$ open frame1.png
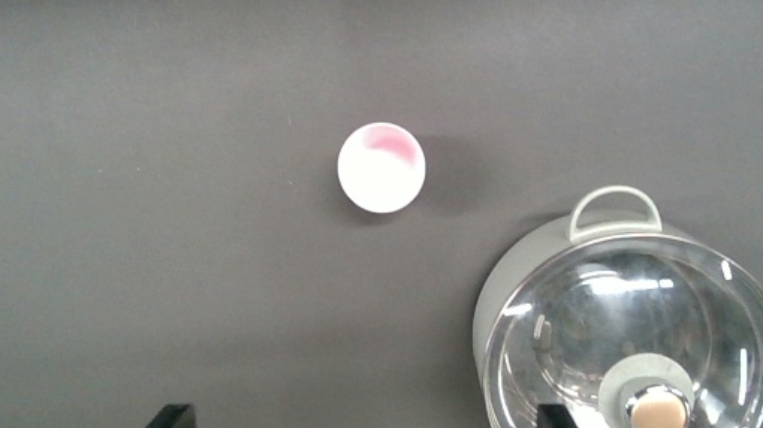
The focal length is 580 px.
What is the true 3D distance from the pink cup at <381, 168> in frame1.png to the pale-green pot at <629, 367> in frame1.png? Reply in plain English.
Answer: distance from the pink cup at <381, 168> in frame1.png to the pale-green pot at <629, 367> in frame1.png is roughly 27 centimeters
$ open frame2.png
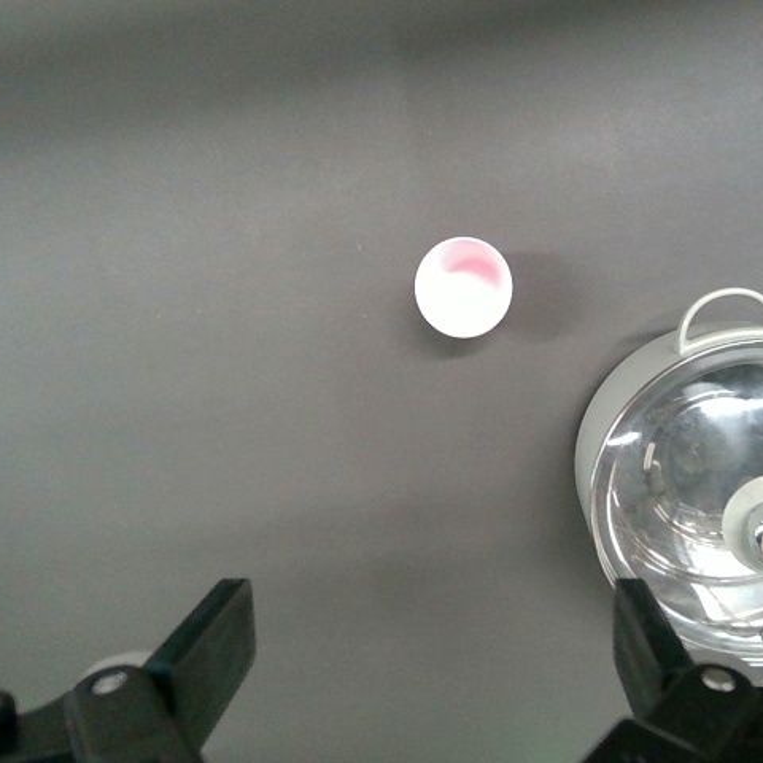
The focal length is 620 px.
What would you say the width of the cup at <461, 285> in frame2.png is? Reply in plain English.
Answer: The physical width of the cup at <461, 285> in frame2.png comes out to 8 centimeters.
